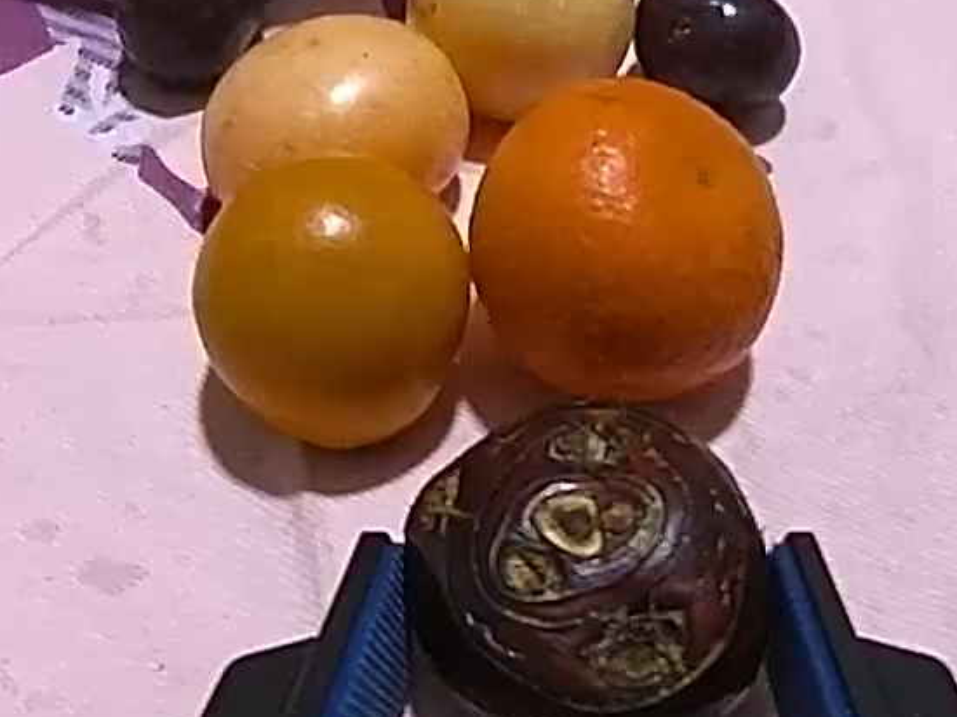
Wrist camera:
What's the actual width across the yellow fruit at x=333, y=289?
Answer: 0.036 meters
